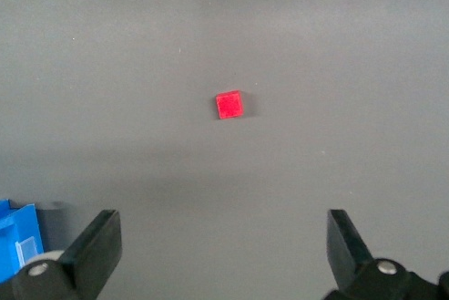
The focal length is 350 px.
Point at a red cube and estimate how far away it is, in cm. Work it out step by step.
Location: (230, 108)
Edge pixels: (227, 92), (232, 116)
Apparent size = √((232 - 227)² + (116 - 92)²) = 25 px
Physical size ≈ 4.0 cm
Depth = focal length × physical size / apparent size = 350 × 4.0 / 25 = 56.0 cm
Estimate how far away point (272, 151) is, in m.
0.598
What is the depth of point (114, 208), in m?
0.618
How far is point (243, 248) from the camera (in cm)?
62.1
